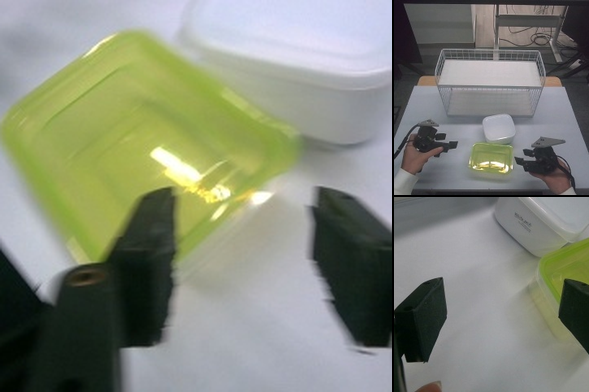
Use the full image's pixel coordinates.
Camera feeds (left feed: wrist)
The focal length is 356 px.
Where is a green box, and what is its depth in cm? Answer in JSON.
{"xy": [147, 154], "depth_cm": 24.1}
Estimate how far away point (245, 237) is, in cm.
20.1
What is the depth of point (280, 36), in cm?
17.7
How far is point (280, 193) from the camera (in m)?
0.209
